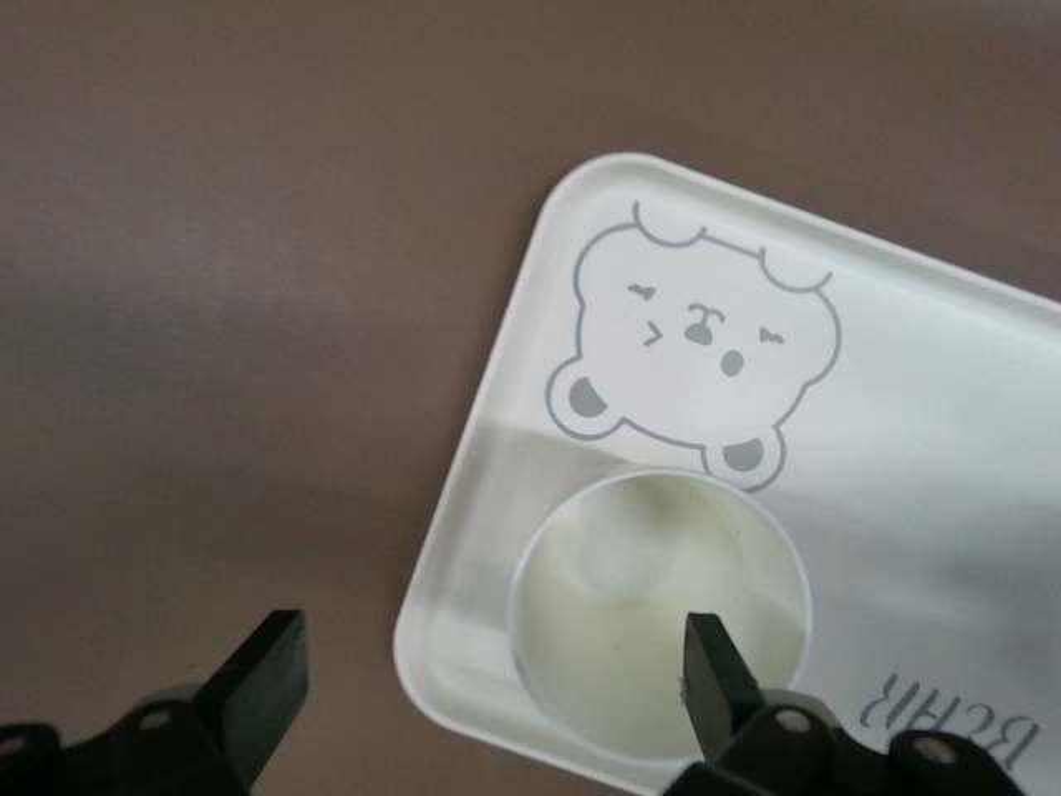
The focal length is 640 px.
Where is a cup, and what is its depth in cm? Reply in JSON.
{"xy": [647, 548], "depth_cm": 24.1}
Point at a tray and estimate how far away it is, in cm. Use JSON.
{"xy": [871, 388], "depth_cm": 24.0}
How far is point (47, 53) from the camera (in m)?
0.242
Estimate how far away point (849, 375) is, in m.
0.239
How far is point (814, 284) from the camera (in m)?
0.238
